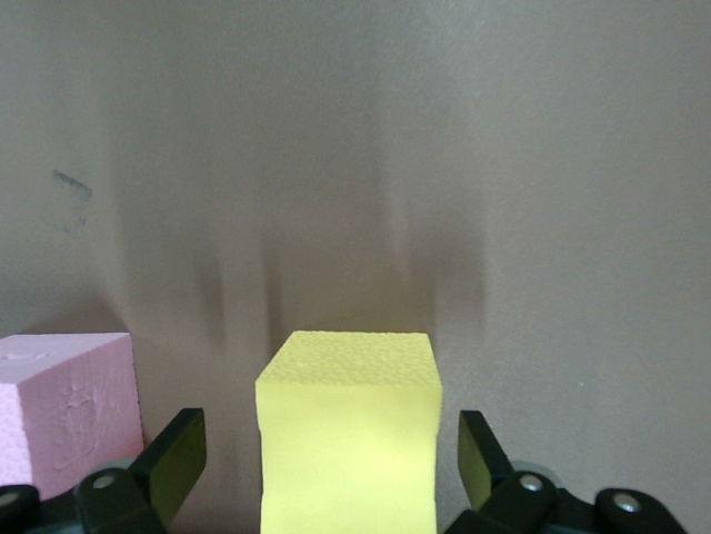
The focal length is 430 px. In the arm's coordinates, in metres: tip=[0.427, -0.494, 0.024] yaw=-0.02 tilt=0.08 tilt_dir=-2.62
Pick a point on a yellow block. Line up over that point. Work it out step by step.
Yellow block: at (349, 401)
Where the gripper would land: (331, 434)
Error right in the image ≈ 0.010 m
Error up in the image ≈ 0.026 m
Image right, in the arm's axes = (cos(yaw), sin(yaw)) = (cos(-0.02), sin(-0.02)) = (1.000, -0.020)
Image up, in the arm's axes = (-sin(yaw), cos(yaw)) = (0.020, 1.000)
Move = error right * image right + error up * image up = 0.010 * (1.000, -0.020) + 0.026 * (0.020, 1.000) = (0.011, 0.026) m
Target = tip + move = (0.427, -0.494) + (0.011, 0.026) = (0.438, -0.468) m
Length of the move = sqrt(0.011^2 + 0.026^2) = 0.028 m
Already lined up (within 0.02 m)? 0.028 >= 0.02, so no
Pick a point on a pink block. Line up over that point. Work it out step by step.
Pink block: at (70, 416)
Where the gripper would land: (331, 434)
Error right in the image ≈ -0.101 m
Error up in the image ≈ 0.009 m
Image right, in the arm's axes = (cos(yaw), sin(yaw)) = (cos(-0.02), sin(-0.02)) = (1.000, -0.020)
Image up, in the arm's axes = (-sin(yaw), cos(yaw)) = (0.020, 1.000)
Move = error right * image right + error up * image up = -0.101 * (1.000, -0.020) + 0.009 * (0.020, 1.000) = (-0.101, 0.011) m
Target = tip + move = (0.427, -0.494) + (-0.101, 0.011) = (0.326, -0.483) m
Length of the move = sqrt((-0.101)^2 + 0.011^2) = 0.102 m
Already lined up (within 0.02 m)? 0.102 >= 0.02, so no
